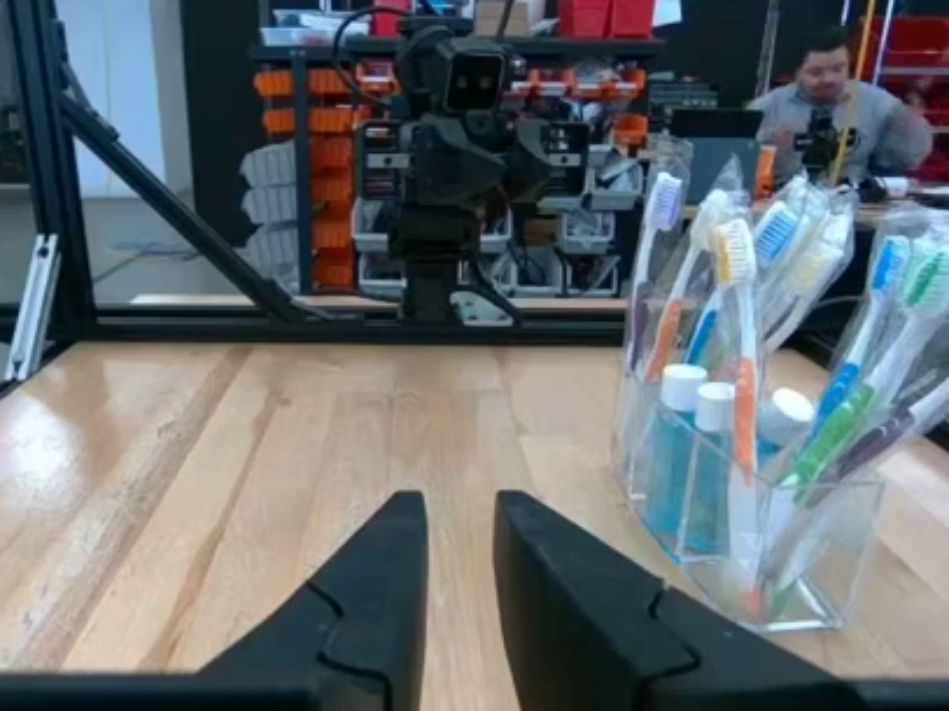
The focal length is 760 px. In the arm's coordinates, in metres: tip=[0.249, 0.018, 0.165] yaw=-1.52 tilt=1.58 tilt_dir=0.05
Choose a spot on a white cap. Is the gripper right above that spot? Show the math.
White cap: pixel (686, 376)
Spot straight below the gripper: below the picture
Offset right in the picture ≈ 0.146 m
Offset up in the picture ≈ 0.281 m
Picture right, in the arm's axes = (cos(yaw), sin(yaw)) = (cos(-1.52), sin(-1.52)) = (0.051, -0.999)
Picture up, in the arm's axes = (-sin(yaw), cos(yaw)) = (0.999, 0.051)
Move = offset right · picture right + offset up · picture up = 0.146 · (0.051, -0.999) + 0.281 · (0.999, 0.051) = (0.288, -0.132) m
Target = tip + move = (0.249, 0.018) + (0.288, -0.132) = (0.537, -0.114) m
Distance to move = √(0.288² + (-0.132)²) = 0.317 m
Lined up (within 0.02 m)? 0.317 ≥ 0.02, so no
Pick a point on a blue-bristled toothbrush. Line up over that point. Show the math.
Blue-bristled toothbrush: pixel (887, 273)
Spot straight below the gripper: below the picture
Offset right in the picture ≈ 0.222 m
Offset up in the picture ≈ 0.252 m
Picture right, in the arm's axes = (cos(yaw), sin(yaw)) = (cos(-1.52), sin(-1.52)) = (0.051, -0.999)
Picture up, in the arm's axes = (-sin(yaw), cos(yaw)) = (0.999, 0.051)
Move = offset right · picture right + offset up · picture up = 0.222 · (0.051, -0.999) + 0.252 · (0.999, 0.051) = (0.263, -0.209) m
Target = tip + move = (0.249, 0.018) + (0.263, -0.209) = (0.512, -0.191) m
Distance to move = √(0.263² + (-0.209)²) = 0.336 m
Already lined up (within 0.02 m)? 0.336 ≥ 0.02, so no
